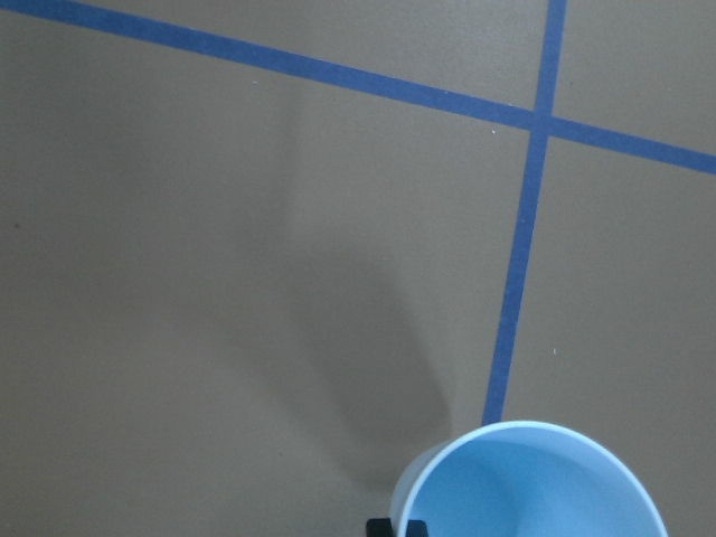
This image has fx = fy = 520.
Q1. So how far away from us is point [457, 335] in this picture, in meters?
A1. 0.254 meters.

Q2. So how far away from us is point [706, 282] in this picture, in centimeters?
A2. 28.0 centimeters.

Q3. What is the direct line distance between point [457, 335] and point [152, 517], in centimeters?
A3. 16.2 centimeters.

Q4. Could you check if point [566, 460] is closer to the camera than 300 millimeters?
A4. Yes.

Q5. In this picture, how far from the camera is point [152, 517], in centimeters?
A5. 23.0 centimeters.

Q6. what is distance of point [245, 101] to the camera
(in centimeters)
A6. 23.4 centimeters.

